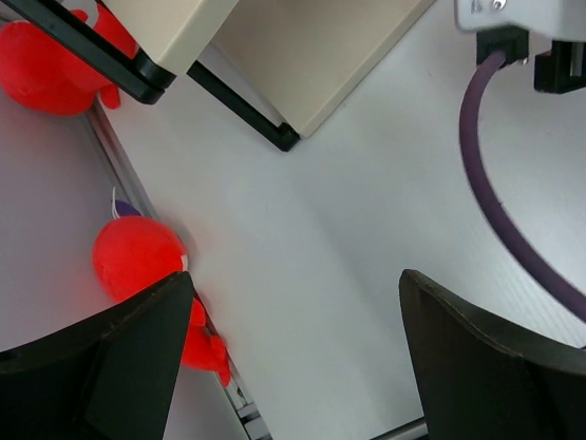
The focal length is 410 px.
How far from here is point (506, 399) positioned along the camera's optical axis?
72 millimetres

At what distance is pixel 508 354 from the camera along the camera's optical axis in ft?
0.241

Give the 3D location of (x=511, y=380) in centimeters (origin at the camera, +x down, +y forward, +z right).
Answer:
(2.8, 7.0, 3.8)

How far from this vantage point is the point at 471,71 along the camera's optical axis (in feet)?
1.223

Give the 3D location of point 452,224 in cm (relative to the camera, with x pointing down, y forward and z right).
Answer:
(0.4, 38.0, 14.7)

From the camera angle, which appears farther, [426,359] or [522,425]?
[426,359]

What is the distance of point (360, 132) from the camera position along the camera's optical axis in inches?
16.32

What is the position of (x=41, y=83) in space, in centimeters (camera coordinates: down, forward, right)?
(-16.5, 49.8, -30.5)

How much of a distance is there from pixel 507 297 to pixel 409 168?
145 millimetres

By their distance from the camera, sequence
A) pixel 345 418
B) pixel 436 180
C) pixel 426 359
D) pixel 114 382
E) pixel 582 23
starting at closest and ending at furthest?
pixel 114 382
pixel 426 359
pixel 582 23
pixel 436 180
pixel 345 418

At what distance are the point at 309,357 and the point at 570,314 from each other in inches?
9.64

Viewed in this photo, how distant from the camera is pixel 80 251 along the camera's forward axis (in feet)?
1.612

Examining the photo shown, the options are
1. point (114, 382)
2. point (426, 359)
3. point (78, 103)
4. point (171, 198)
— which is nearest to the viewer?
point (114, 382)

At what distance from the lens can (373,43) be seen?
385 mm

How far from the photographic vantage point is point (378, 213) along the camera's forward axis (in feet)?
1.336

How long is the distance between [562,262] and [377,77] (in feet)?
0.774

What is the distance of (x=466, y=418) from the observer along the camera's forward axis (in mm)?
89

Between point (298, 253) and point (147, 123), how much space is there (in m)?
0.263

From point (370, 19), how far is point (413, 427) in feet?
1.284

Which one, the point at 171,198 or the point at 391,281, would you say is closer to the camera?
the point at 391,281

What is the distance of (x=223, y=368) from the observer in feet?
1.552

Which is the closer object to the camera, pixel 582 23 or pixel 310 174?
pixel 582 23

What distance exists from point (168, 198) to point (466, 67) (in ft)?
1.180
